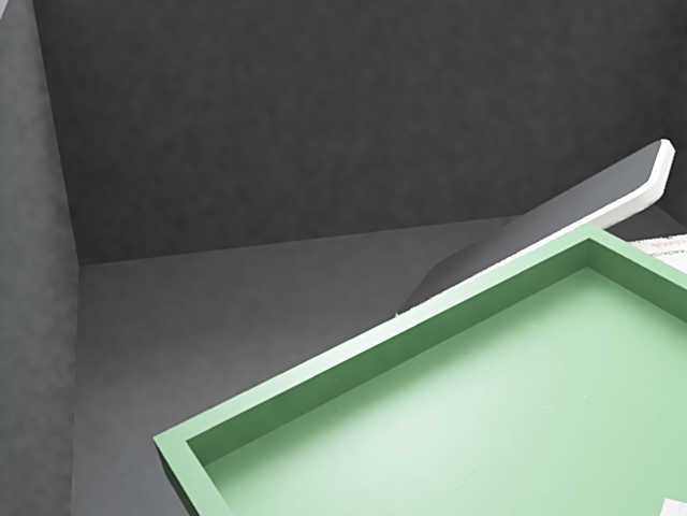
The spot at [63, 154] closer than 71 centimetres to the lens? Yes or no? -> yes
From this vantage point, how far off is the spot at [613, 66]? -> 48.9 centimetres
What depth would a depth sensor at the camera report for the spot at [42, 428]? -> 26.0 centimetres
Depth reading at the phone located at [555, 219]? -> 36.7 centimetres
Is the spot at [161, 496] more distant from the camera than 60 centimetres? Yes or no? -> no
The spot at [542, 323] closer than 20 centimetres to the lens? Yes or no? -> no
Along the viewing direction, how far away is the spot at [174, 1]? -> 40.4 centimetres
